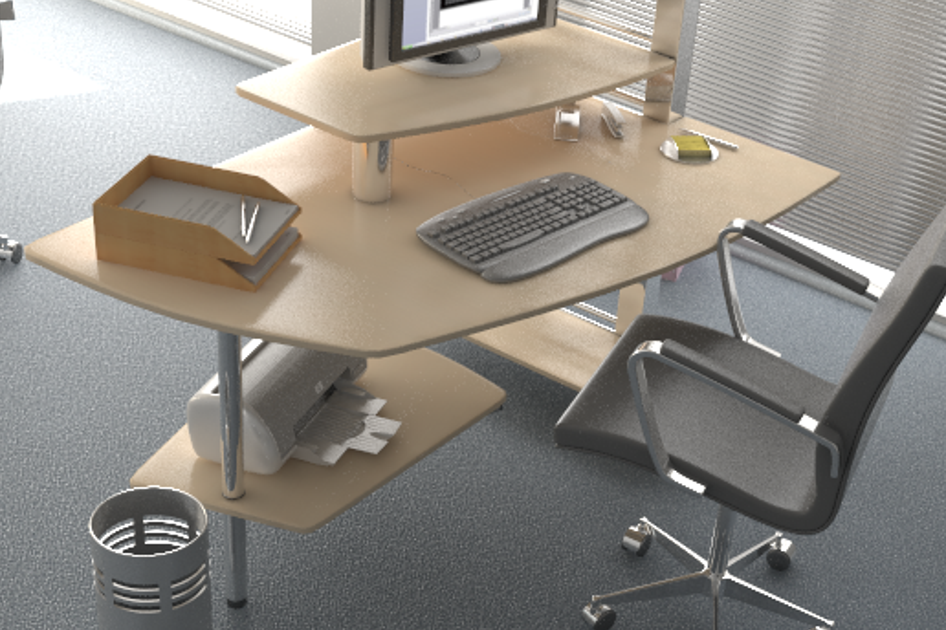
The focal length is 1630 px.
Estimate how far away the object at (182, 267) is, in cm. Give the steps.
Edges: (96, 254), (294, 245)
Physical span ~ 36.9 cm
Span in the image = sqrt((294 - 96)**2 + (254 - 245)**2) = 198 px
Depth = focal length * physical span / span in the image = 1630 * 36.9 / 198 = 303.8 cm
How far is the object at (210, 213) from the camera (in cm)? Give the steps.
Edges: (104, 192), (285, 228)
Physical span ~ 33.9 cm
Span in the image = sqrt((285 - 104)**2 + (228 - 192)**2) = 185 px
Depth = focal length * physical span / span in the image = 1630 * 33.9 / 185 = 298.7 cm
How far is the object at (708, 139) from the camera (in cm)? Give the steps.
Edges: (682, 131), (738, 149)
Physical span ~ 13.5 cm
Span in the image = sqrt((738 - 682)**2 + (149 - 131)**2) = 59 px
Depth = focal length * physical span / span in the image = 1630 * 13.5 / 59 = 373.0 cm
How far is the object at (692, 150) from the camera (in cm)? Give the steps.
Edges: (660, 149), (716, 149)
Physical span ~ 12.6 cm
Span in the image = 716 - 660 = 56 px
Depth = focal length * physical span / span in the image = 1630 * 12.6 / 56 = 366.8 cm
